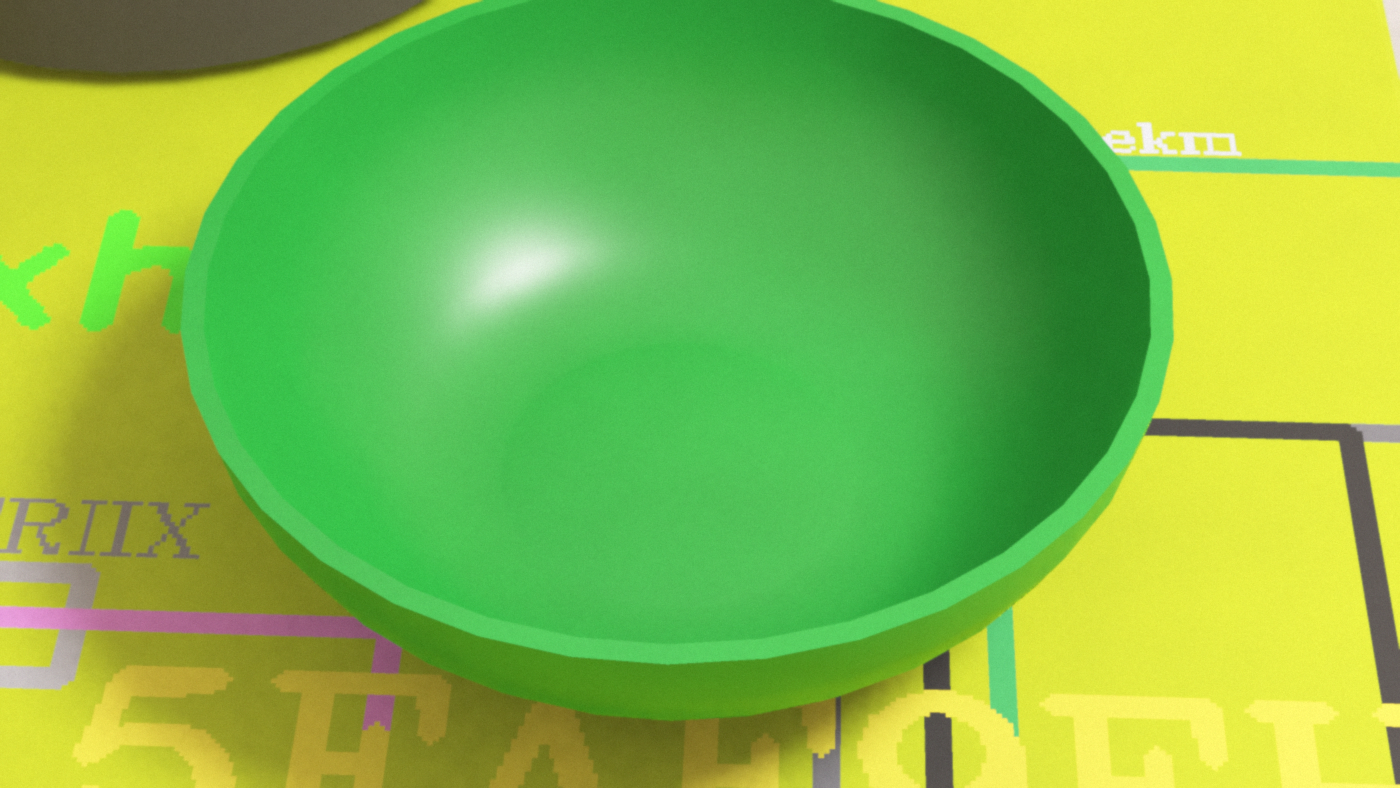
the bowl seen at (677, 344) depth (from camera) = 16 inches.
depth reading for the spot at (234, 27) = 18 inches.
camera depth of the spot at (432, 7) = 19 inches.
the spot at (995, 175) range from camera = 16 inches.
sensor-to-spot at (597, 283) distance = 17 inches.
